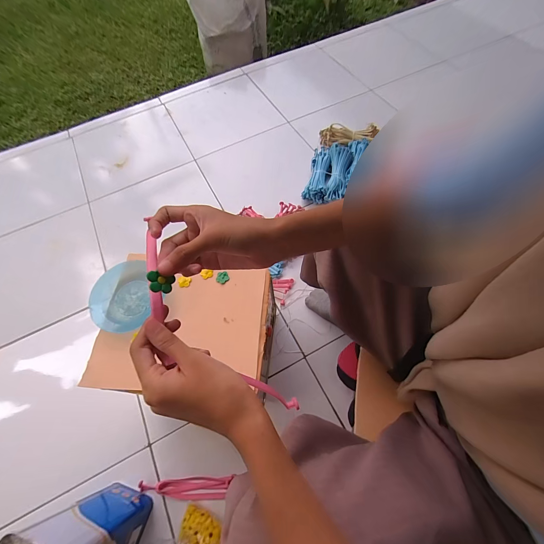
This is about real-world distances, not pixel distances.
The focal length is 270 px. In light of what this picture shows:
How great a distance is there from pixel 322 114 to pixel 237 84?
0.408 meters

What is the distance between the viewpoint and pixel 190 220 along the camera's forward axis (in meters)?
0.257

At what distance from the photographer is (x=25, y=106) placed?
1.496 m

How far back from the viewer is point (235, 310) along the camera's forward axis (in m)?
0.454

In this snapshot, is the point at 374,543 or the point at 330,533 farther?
the point at 374,543

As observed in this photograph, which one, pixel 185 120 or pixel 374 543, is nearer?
pixel 374 543

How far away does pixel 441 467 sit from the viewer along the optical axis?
31.0cm

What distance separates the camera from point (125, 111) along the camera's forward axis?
1.075m

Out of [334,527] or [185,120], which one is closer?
[334,527]

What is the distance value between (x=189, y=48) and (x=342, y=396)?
216.9 cm

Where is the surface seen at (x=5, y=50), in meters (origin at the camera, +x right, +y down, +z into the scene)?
(-1.776, -1.477, 1.771)

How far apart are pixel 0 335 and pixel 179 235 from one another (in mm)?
789

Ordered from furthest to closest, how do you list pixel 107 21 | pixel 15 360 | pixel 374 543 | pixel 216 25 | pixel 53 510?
pixel 107 21 → pixel 216 25 → pixel 15 360 → pixel 53 510 → pixel 374 543

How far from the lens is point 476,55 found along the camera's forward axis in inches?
41.69

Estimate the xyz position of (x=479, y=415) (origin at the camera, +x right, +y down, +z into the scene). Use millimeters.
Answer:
(155, 108, 199)

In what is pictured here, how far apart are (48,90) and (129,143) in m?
0.971

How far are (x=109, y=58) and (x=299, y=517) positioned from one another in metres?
2.378

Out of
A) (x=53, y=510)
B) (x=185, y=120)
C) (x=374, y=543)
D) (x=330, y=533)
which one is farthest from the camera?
(x=185, y=120)

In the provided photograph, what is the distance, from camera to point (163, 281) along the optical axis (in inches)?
8.89

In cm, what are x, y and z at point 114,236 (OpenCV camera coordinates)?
(-50.8, -11.5, 85.4)

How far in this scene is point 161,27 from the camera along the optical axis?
1.811 m

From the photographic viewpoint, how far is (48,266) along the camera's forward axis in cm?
77.3

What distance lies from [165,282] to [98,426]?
62.4cm
